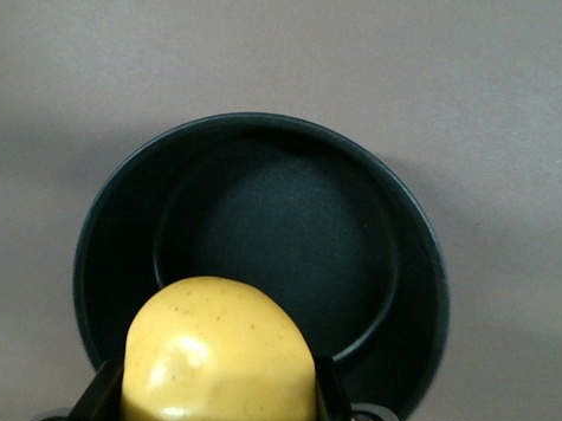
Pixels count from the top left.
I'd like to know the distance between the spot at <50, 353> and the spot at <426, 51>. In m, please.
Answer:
0.313 m.
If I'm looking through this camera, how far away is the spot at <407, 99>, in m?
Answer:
0.261 m.
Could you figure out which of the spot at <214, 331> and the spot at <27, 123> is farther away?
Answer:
The spot at <27, 123>.
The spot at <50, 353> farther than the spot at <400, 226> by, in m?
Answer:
0.051 m.
